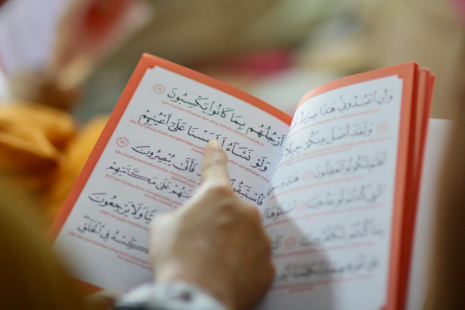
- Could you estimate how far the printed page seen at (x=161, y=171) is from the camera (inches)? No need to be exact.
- approx. 12 inches
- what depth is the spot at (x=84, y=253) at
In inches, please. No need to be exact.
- approx. 11 inches
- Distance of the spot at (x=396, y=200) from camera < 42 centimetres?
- yes
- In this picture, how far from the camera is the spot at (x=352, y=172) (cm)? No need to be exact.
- approx. 27 centimetres
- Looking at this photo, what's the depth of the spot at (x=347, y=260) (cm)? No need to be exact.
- approx. 25 centimetres
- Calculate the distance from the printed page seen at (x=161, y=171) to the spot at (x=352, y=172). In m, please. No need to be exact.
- approx. 0.12 metres
